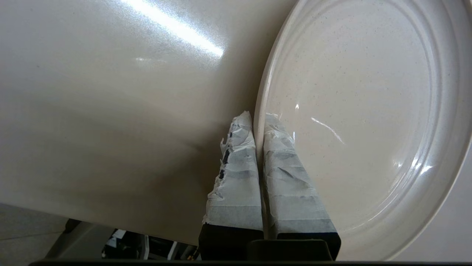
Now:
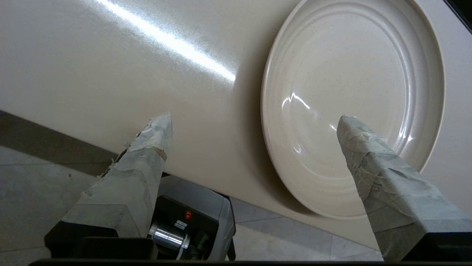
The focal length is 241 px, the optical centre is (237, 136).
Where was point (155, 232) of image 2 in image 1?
hidden
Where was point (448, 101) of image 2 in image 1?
out of view
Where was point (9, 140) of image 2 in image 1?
out of view
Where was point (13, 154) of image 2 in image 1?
out of view
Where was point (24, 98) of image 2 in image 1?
out of view
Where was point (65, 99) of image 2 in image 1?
out of view
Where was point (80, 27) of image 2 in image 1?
out of view
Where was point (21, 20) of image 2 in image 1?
out of view
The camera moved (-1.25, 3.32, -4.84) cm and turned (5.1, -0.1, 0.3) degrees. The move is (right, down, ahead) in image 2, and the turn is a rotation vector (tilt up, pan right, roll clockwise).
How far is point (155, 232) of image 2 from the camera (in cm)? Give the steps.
Match in image 1: hidden, so can't triangulate
Estimated depth: about 86.9 cm
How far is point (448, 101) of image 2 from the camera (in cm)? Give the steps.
Match in image 1: out of view, so can't triangulate
Estimated depth: about 27.9 cm
